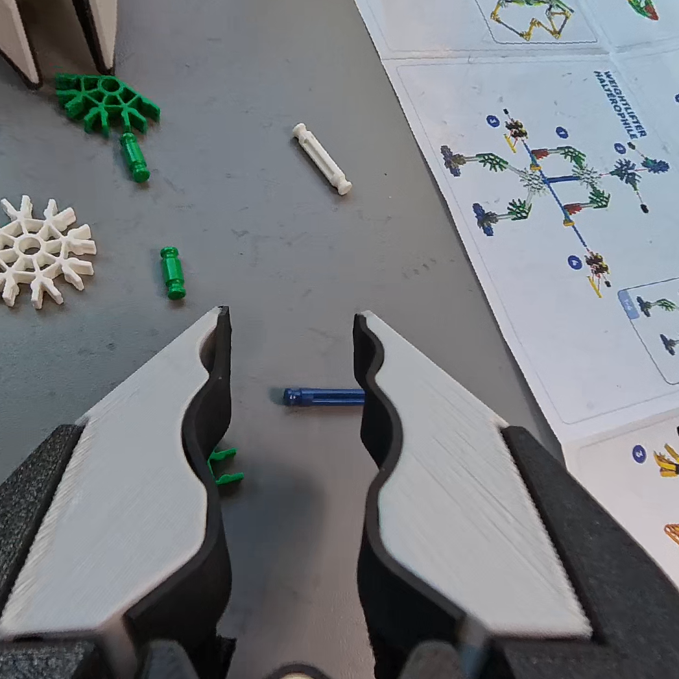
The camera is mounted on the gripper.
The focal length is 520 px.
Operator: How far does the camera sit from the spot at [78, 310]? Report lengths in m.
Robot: 0.161
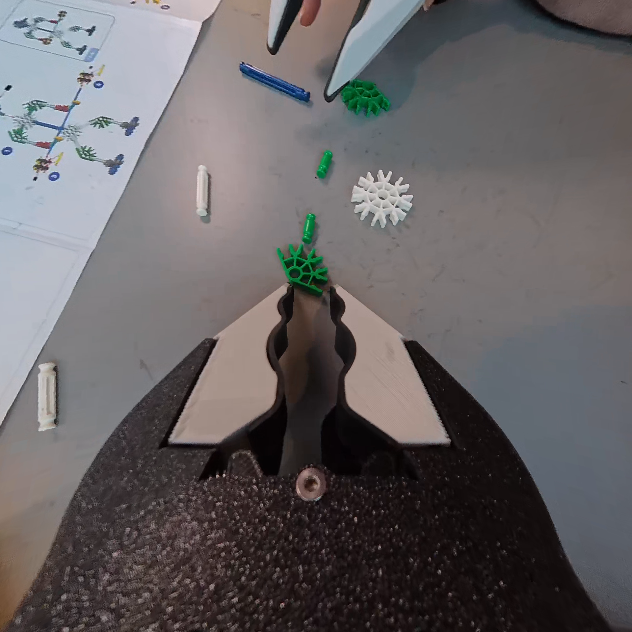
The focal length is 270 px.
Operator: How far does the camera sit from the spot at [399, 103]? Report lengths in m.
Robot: 0.192
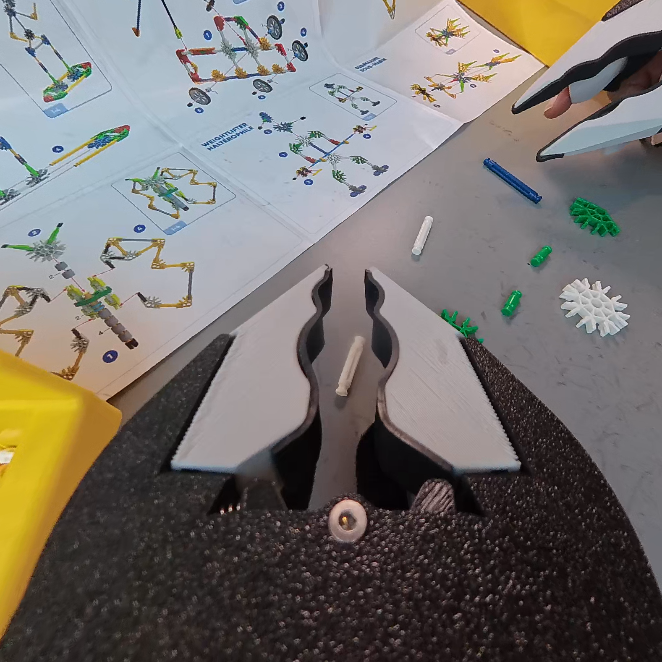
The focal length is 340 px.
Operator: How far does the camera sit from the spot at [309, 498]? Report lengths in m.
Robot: 0.155
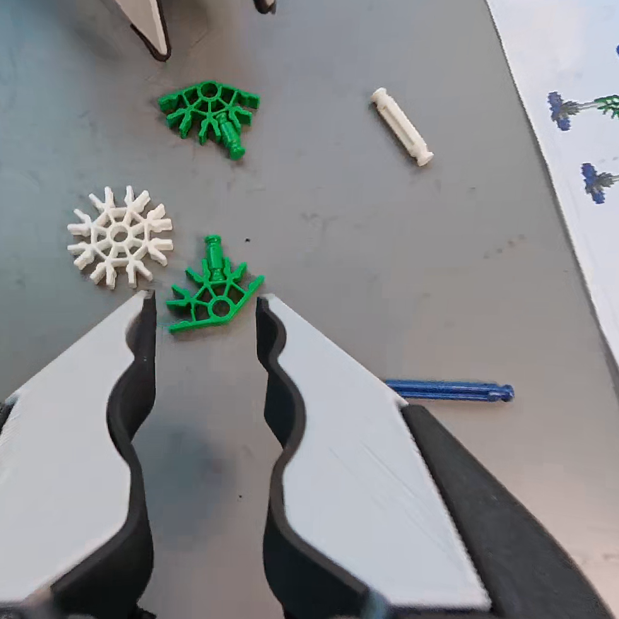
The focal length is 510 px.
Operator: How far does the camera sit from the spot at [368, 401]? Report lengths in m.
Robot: 0.099
